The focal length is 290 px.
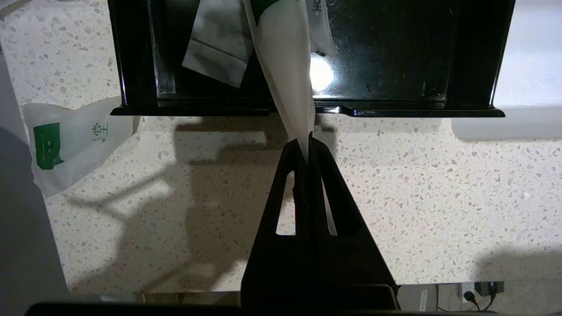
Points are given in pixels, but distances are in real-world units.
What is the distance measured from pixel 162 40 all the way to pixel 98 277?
0.204 metres

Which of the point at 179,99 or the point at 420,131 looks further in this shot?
the point at 420,131

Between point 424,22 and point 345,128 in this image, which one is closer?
point 424,22

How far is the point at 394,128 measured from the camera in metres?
0.214

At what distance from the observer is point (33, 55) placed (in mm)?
195

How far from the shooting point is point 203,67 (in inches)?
7.19

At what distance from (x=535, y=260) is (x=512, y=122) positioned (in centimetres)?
12.9

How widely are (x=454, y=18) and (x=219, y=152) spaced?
18.0cm

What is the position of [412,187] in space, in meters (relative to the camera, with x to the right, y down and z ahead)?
(0.104, 0.020, 0.226)

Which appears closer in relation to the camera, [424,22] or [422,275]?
[424,22]

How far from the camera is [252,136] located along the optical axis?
8.37 inches

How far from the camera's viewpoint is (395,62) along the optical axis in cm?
18.5

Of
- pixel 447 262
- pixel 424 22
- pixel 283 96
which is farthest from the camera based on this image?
pixel 447 262

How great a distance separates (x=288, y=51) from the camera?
149 millimetres

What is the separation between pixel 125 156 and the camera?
215 mm

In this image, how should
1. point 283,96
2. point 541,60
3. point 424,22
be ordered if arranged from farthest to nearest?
point 541,60
point 424,22
point 283,96

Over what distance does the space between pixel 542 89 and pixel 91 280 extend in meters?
0.385

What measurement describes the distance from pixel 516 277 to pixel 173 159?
310 mm

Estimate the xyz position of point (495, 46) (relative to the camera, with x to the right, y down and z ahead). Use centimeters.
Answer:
(11.7, -6.3, 15.5)

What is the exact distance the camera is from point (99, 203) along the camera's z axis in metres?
0.226

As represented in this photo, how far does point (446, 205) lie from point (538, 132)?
85mm

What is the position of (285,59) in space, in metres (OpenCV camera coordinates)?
(0.002, -0.053, 0.149)

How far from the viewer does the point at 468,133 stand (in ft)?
0.709
